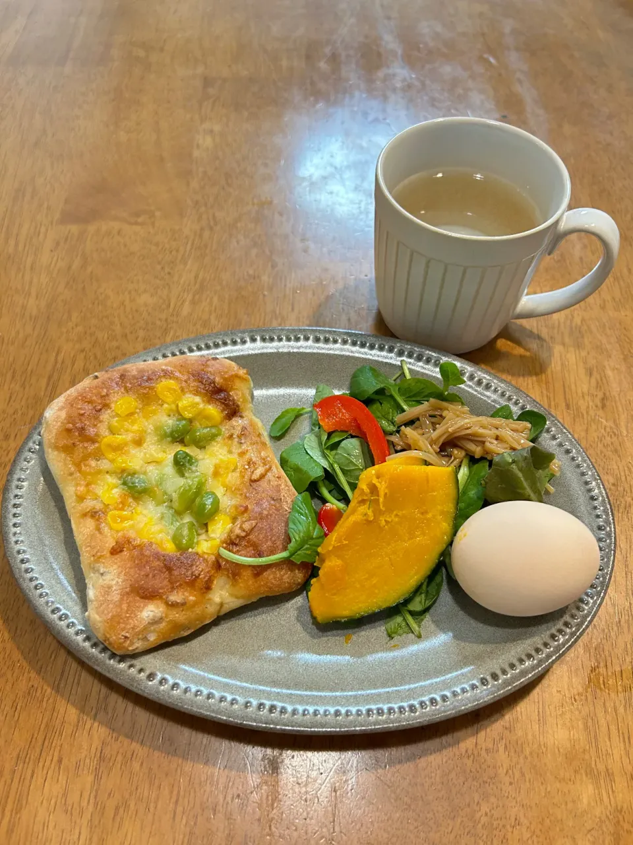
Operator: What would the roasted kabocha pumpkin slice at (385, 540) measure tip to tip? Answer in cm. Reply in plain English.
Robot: 7.6 cm, roughly.
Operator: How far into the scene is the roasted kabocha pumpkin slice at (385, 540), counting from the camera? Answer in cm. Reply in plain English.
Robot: Depth: 34.6 cm.
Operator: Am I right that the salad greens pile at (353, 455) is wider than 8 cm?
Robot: yes
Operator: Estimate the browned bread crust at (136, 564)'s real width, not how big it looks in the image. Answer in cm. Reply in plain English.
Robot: Approximately 8.6 cm.
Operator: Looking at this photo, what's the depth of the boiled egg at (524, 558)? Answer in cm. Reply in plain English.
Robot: Around 33.1 cm.
